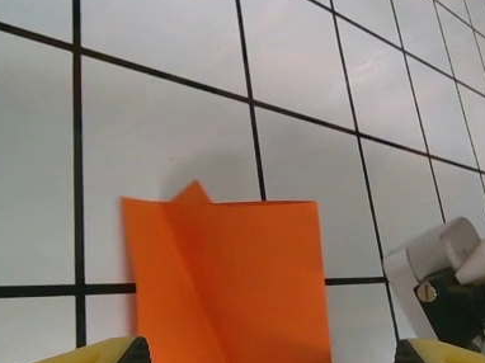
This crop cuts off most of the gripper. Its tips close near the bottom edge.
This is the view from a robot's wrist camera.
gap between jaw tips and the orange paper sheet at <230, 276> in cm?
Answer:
11.6 cm.
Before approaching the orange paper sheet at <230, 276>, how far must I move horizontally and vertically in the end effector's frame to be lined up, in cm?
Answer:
Left 1.7 cm / down 5.7 cm.
